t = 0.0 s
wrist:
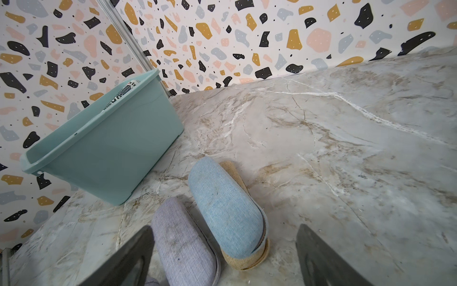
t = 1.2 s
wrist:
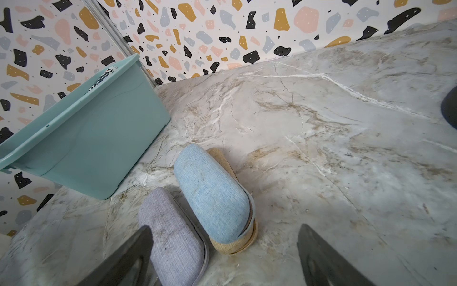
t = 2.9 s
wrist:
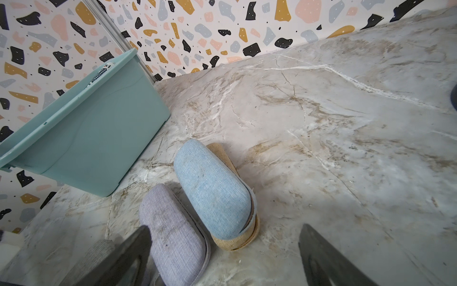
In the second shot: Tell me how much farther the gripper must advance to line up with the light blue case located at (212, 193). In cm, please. 7.9 centimeters
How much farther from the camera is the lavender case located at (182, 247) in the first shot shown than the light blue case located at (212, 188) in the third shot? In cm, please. 3.0 centimeters
